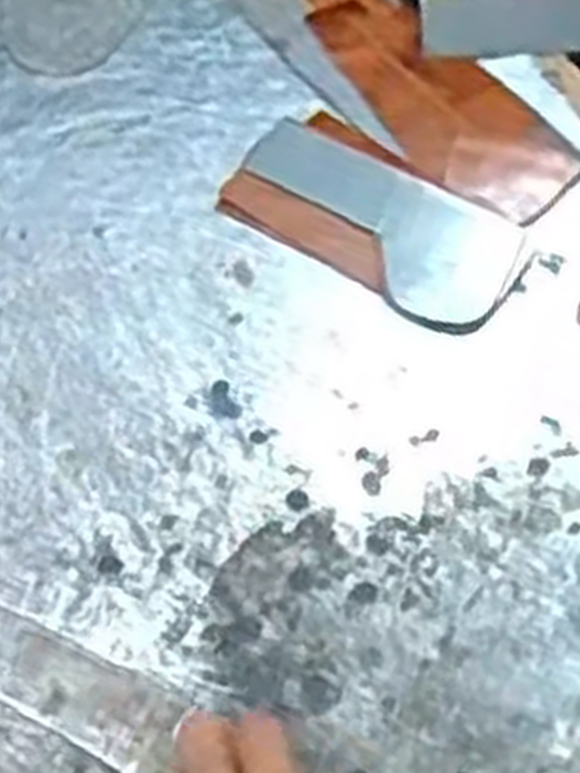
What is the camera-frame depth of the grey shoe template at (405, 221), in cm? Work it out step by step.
Edge pixels: (243, 160), (509, 294)
True span parallel to the image plane ≈ 14.7 cm
Span in the image = √((509 − 243)² + (294 − 160)²) = 298 px
Focal length ≈ 1400 px
Distance from the camera = focal length × true span ÷ span in the image = 1400 × 14.7 ÷ 298 = 69.1 cm
